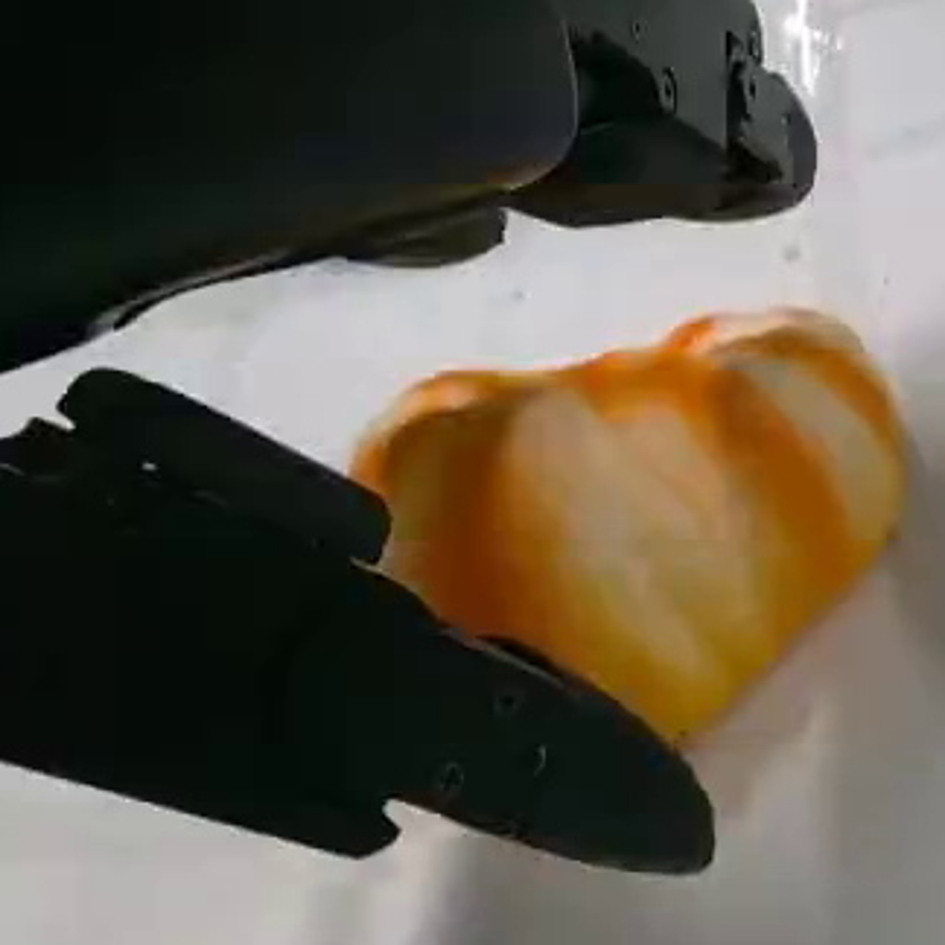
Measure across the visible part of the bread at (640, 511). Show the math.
Actual span ≈ 6.1 cm
Edges: (607, 353), (688, 732)
Span in the image = √((688 − 607)² + (732 − 353)²) = 388 px
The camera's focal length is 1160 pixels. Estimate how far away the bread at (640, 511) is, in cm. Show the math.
Distance from the camera = focal length × actual span / span in the image = 1160 × 6.1 / 388 = 18.2 cm
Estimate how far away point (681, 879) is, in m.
0.170
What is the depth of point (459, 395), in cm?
18.1
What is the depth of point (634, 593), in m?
0.167
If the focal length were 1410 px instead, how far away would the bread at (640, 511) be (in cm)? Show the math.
Distance from the camera = focal length × actual span / span in the image = 1410 × 6.1 / 388 = 22.2 cm
